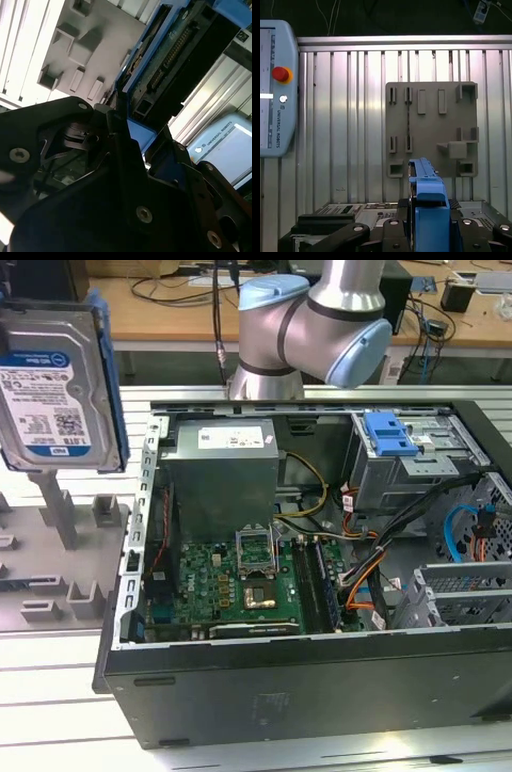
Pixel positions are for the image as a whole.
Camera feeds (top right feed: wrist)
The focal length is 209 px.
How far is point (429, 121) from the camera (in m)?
0.473
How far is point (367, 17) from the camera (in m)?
1.357
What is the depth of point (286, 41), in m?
0.448
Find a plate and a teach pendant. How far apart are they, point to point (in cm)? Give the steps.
Plate: at (430, 126), depth ≈ 47.3 cm
Teach pendant: at (267, 89), depth ≈ 44.7 cm
Offset in the image plane ≈ 36.5 cm
Depth offset = 47.3 - 44.7 = 2.6 cm
Total distance = √(offset in the image plane² + depth offset²) = √(36.5² + 2.6²) = 36.6 cm
